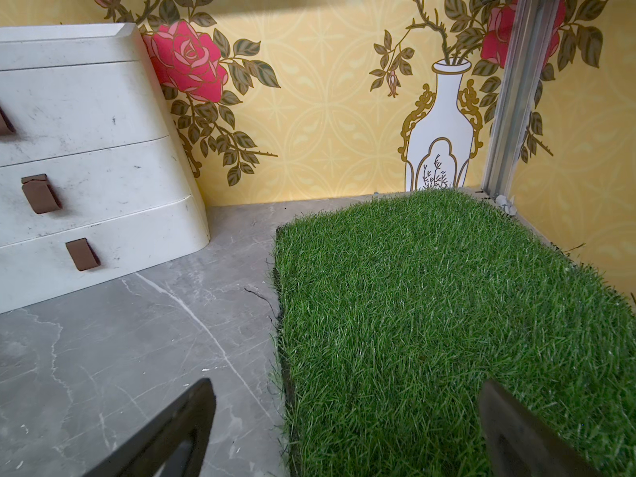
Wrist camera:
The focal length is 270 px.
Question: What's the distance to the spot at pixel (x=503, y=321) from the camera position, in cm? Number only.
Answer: 24.4

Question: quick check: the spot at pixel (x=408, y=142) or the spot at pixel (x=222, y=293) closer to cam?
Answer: spot at pixel (x=222, y=293)

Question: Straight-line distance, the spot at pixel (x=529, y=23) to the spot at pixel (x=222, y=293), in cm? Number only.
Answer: 56.7

